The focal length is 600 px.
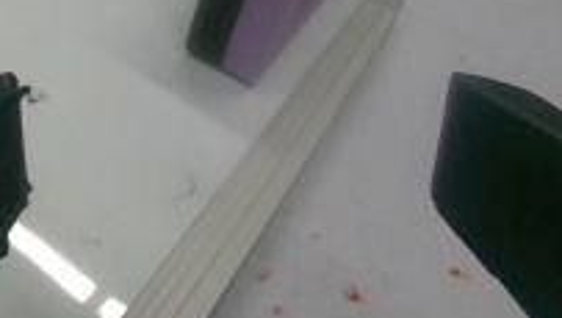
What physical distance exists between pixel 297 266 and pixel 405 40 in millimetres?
144

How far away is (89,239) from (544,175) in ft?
0.360

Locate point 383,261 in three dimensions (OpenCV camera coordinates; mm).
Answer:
(30, 31, 196)

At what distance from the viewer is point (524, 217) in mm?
89

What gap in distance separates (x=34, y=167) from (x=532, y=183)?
0.125 m

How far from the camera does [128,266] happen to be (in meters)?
0.153

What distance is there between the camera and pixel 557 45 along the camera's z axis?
33.2 cm

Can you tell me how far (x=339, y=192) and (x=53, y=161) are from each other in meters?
0.094

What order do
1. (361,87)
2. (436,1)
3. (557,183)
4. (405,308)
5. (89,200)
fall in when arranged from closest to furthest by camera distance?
1. (557,183)
2. (89,200)
3. (405,308)
4. (361,87)
5. (436,1)

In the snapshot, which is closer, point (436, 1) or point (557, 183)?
point (557, 183)

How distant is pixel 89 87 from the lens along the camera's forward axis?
0.616 ft

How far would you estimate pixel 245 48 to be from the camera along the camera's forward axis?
0.671 ft

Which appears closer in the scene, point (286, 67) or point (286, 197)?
point (286, 197)

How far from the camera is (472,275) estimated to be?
0.673 feet

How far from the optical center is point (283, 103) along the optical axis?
215mm

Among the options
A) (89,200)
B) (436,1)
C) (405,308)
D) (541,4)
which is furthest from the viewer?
(541,4)

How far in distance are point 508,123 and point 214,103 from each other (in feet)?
0.411

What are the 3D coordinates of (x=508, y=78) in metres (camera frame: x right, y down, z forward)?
(0.102, -0.038, 0.292)

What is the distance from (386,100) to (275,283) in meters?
0.103

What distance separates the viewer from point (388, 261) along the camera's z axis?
197 millimetres

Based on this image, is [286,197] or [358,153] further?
[358,153]

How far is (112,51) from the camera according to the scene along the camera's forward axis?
0.664ft

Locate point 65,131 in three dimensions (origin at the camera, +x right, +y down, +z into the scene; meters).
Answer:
(-0.065, -0.008, 0.173)
